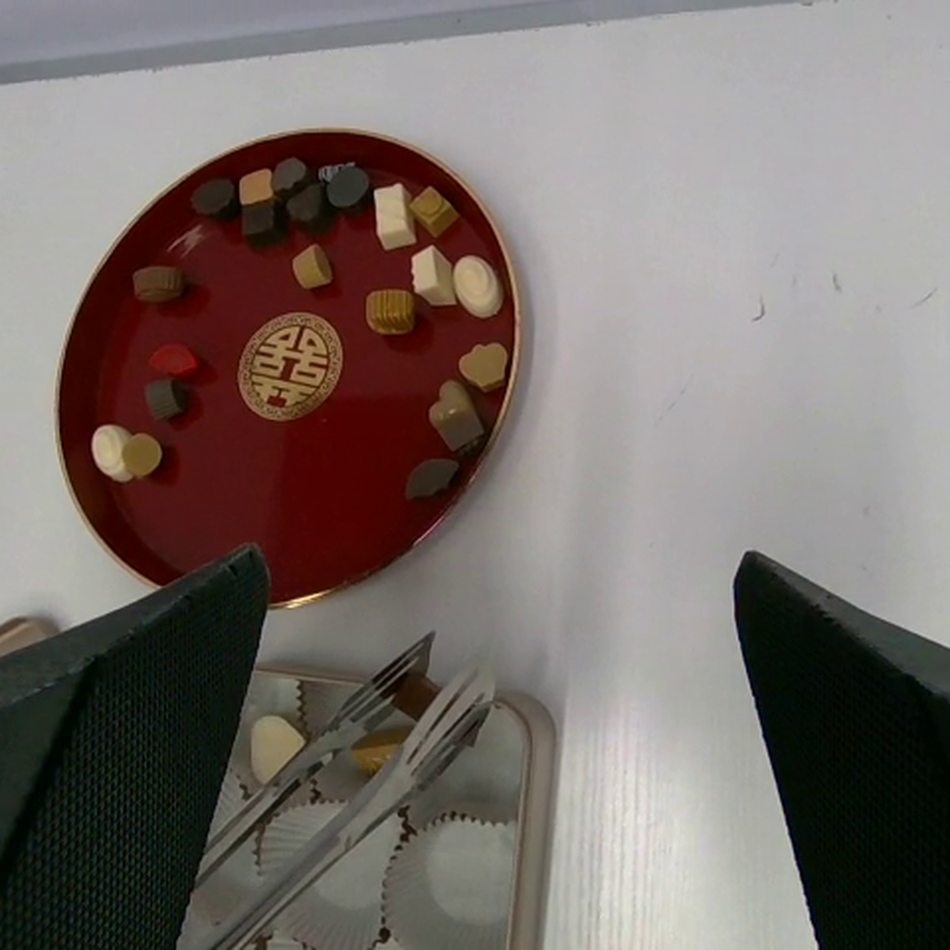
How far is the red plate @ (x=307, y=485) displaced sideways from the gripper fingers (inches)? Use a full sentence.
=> The TCP must translate sideways to align with the red plate @ (x=307, y=485), by 4.6 inches to the left.
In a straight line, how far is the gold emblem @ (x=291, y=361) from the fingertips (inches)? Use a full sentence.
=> The gold emblem @ (x=291, y=361) lies roughly 14.3 inches from the fingertips.
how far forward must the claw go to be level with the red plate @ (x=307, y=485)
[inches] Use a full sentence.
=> To be level with the red plate @ (x=307, y=485), the gripper must still advance 8.0 inches.
